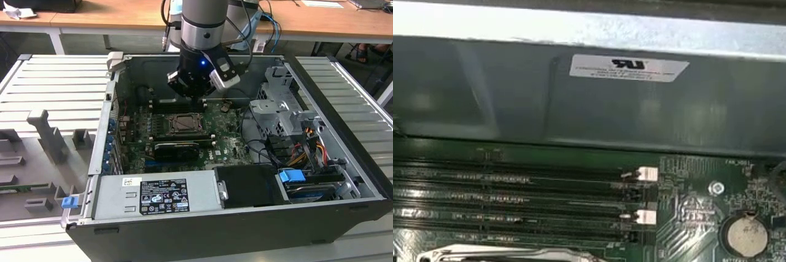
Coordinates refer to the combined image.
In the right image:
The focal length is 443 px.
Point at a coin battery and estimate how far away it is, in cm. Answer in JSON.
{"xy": [745, 233], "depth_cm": 21.8}
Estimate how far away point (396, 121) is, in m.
0.21
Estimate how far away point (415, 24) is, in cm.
8.0
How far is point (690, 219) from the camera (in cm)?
22.4
